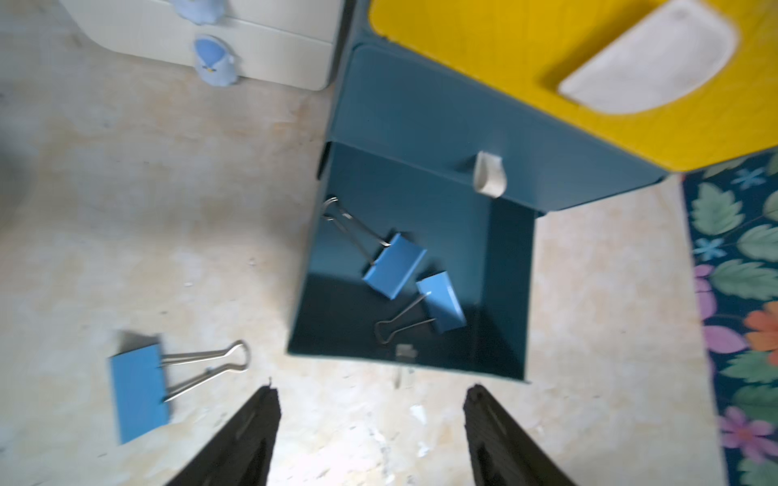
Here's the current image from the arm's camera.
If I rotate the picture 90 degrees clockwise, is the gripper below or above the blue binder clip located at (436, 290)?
above
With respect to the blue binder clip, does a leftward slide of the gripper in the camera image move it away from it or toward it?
away from it
